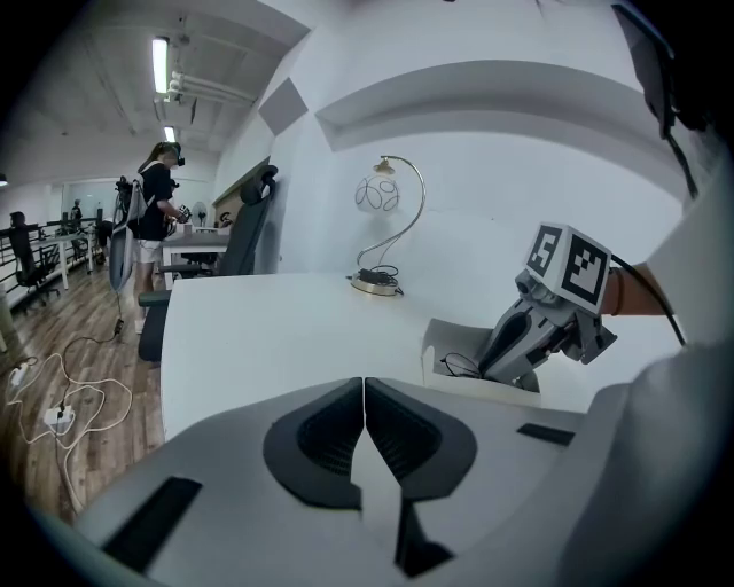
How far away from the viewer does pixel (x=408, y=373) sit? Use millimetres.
Roughly 191 mm.
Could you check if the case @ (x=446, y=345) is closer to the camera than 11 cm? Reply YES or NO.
NO
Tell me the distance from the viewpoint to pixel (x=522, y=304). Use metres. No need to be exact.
Approximately 0.18 m.
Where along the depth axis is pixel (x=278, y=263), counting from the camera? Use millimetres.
I'd estimate 750 mm.
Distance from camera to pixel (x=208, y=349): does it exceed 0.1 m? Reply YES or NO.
YES
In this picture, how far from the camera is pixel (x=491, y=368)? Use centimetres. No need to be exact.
Estimated at 17 cm.
